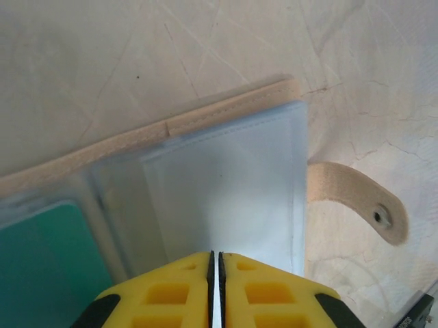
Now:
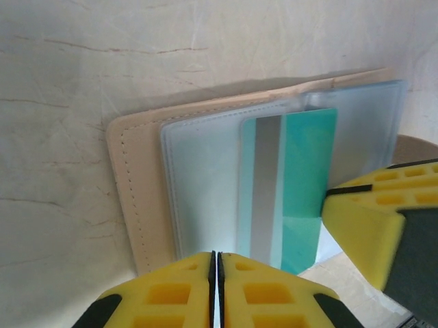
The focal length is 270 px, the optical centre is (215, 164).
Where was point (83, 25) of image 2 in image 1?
out of view
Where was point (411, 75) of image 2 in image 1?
[319, 67]
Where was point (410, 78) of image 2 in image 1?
[319, 71]
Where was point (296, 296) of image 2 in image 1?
on the gripper
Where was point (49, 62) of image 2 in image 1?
out of view
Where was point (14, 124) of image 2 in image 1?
out of view
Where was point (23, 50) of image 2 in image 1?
out of view
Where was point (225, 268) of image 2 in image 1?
on the gripper
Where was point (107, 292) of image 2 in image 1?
on the gripper
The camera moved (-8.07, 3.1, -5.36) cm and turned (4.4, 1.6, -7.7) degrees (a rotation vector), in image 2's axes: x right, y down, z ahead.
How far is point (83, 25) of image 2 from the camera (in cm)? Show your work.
Match in image 1: out of view, so can't triangulate
Depth ≈ 6.5 cm
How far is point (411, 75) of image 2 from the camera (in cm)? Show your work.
Match in image 1: (319, 67)
Lens distortion: small
Corrected for the turn = (319, 67) rotated by (-4.4, -1.6, 7.7) degrees = (319, 104)
Disparity in x = 319 - 411 = -92 px
Pixels from centre = 319 - 215 = 104 px
Depth = (focal length * move right - pixels from centre * move ahead) / disparity = (270 * (-8.07) - 104 * (-5.36)) / (-92) = (-2178.9 - (-557.44)) / (-92) = -1621.46 / (-92) = 17.6 cm
